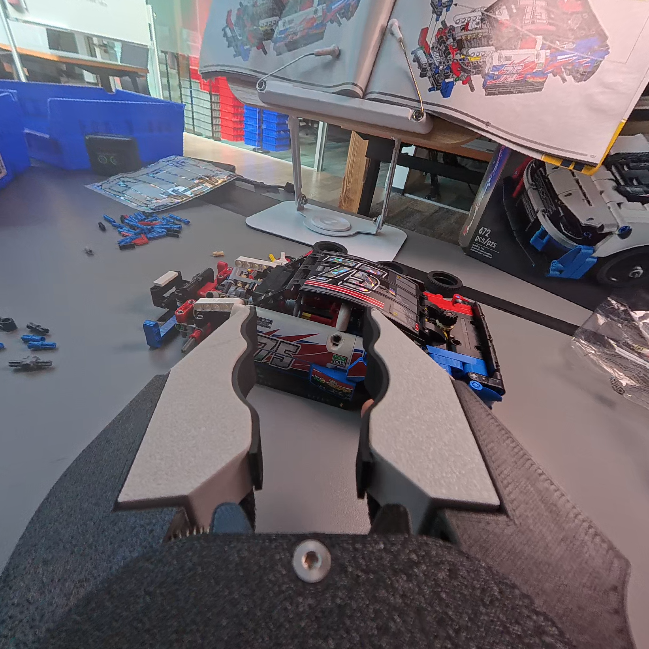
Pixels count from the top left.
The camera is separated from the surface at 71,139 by 528 mm.
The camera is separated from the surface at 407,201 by 3579 mm.
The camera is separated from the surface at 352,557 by 48 mm.
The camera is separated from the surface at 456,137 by 357 mm.
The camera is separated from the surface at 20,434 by 170 mm.
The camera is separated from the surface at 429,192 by 3778 mm.
